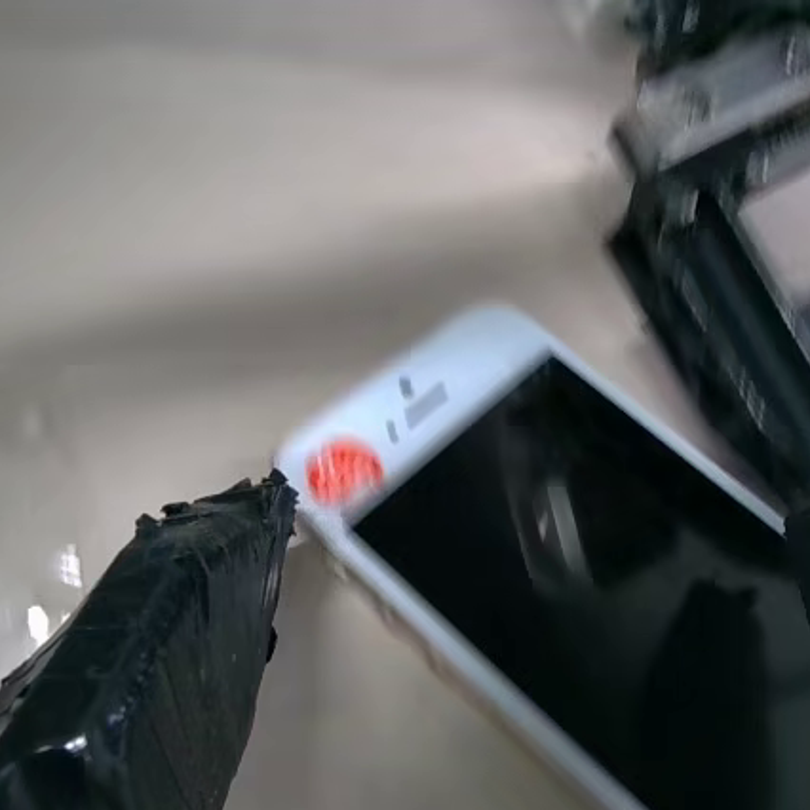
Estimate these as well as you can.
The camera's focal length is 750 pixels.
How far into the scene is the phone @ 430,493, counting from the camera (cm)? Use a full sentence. The z-distance from the camera to the phone @ 430,493 is 12.0 cm.
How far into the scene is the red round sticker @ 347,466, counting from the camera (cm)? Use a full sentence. The z-distance from the camera to the red round sticker @ 347,466 is 12.0 cm.
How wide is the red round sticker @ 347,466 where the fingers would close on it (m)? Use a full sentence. A grasp on the red round sticker @ 347,466 requires a jaw opening of about 0.012 m.
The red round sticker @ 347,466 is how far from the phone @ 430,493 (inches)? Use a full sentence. A straight line from the phone @ 430,493 to the red round sticker @ 347,466 would be 0.6 in long.
